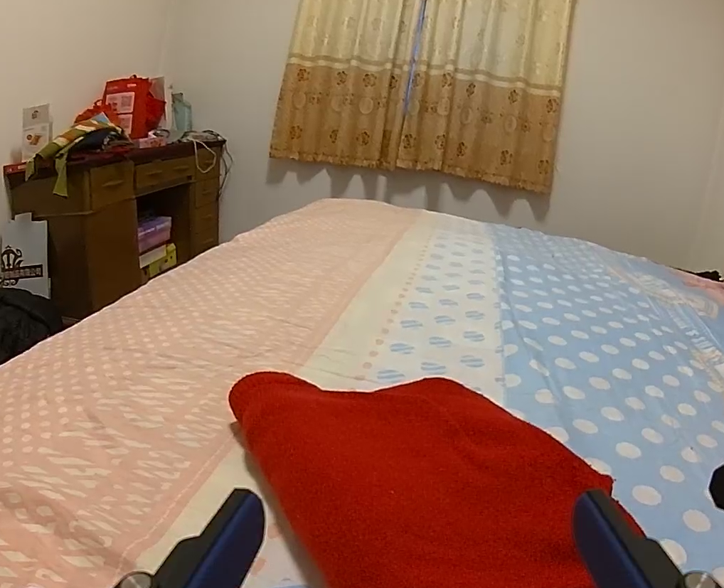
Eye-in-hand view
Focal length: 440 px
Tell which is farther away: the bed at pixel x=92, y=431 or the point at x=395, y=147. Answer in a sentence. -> Given the bed at pixel x=92, y=431 and the point at x=395, y=147, the farther one from the lens is the point at x=395, y=147.
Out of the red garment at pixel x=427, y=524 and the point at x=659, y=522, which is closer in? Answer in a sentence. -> Of the red garment at pixel x=427, y=524 and the point at x=659, y=522, the camera is closer to the red garment at pixel x=427, y=524.
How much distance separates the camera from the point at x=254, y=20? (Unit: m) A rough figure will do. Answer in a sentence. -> The camera sees the point at x=254, y=20 at a depth of 2.12 m.
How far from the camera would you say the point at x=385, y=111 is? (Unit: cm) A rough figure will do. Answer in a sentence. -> From the lens, the point at x=385, y=111 is about 211 cm away.
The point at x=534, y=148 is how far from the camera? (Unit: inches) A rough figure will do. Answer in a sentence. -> The camera sees the point at x=534, y=148 at a depth of 79 in.
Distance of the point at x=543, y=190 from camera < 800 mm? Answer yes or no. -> No
